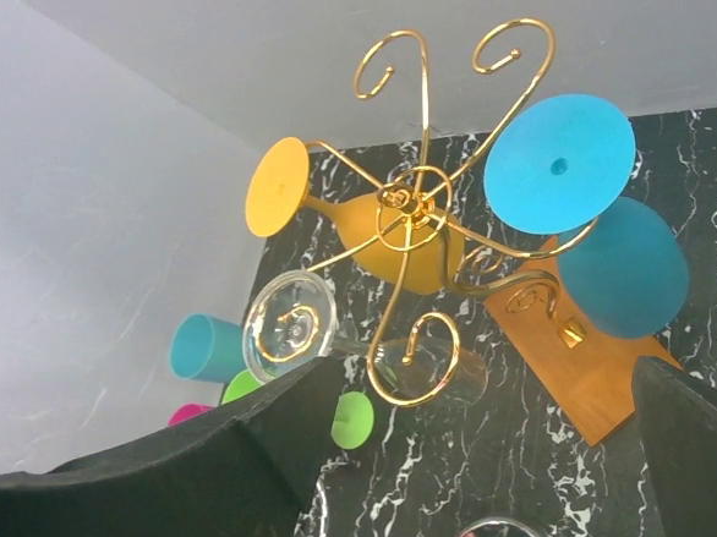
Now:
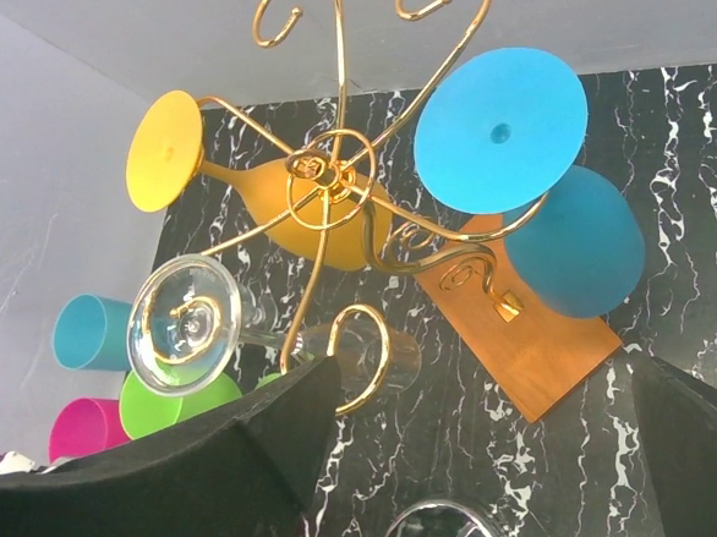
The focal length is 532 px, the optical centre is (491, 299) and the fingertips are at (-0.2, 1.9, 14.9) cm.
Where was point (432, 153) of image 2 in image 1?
[501, 184]
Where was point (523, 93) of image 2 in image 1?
[579, 132]
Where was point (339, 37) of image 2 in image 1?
[424, 88]
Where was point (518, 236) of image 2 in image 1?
[571, 259]
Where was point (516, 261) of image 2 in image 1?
[569, 283]
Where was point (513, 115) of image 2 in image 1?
[570, 151]
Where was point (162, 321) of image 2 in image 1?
[271, 324]
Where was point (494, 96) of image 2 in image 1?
[554, 135]
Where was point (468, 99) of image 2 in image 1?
[531, 139]
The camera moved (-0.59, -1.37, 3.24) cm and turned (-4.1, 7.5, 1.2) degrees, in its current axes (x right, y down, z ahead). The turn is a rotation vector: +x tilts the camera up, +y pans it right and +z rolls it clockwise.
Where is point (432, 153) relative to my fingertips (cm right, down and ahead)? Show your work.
In image 1: (501, 184)
Lens distortion: small
Corrected for the turn = (501, 184) rotated by (4.1, -7.5, -1.2) degrees = (428, 143)
Shift in y = 143 - 153 = -10 px
Pixels from centre = 143 - 299 = -156 px
Depth = (focal length × move down - pixels from centre × move ahead) / shift = (532 × (-1.37) - (-156) × 3.24) / (-10) = (-728.84 - (-505.44)) / (-10) = -223.4 / (-10) = 22.3 cm
Right of the camera = (x - centre x) × depth / focal length = (432 - 491) × 22.3 / 532 = -2.5 cm
Down from the camera = (y - centre y) × depth / focal length = (153 - 299) × 22.3 / 532 = -6.1 cm
Offset = (right, down, depth) - fingertips = (-2.5, -6.1, 22.3) - (-0.2, 1.9, 14.9) = (-2.3, -8.0, 7.4) cm
If I closed now, would that point be between the fingertips? no
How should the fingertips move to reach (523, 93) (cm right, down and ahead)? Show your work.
In image 1: (579, 132)
Lens distortion: small
Corrected for the turn = (579, 132) rotated by (4.1, -7.5, -1.2) degrees = (506, 90)
Shift in x = 506 - 523 = -17 px
Pixels from centre = 506 - 491 = 15 px
Depth = (focal length × move right - pixels from centre × move ahead) / shift = (532 × (-0.59) - 15 × 3.24) / (-17) = (-313.88 - 48.6) / (-17) = -362.48 / (-17) = 21.3 cm
Right of the camera = (x - centre x) × depth / focal length = (523 - 491) × 21.3 / 532 = 1.3 cm
Down from the camera = (y - centre y) × depth / focal length = (93 - 299) × 21.3 / 532 = -8.2 cm
Offset = (right, down, depth) - fingertips = (1.3, -8.2, 21.3) - (-0.2, 1.9, 14.9) = (1.5, -10.1, 6.4) cm
If I closed now, would that point be between the fingertips? no
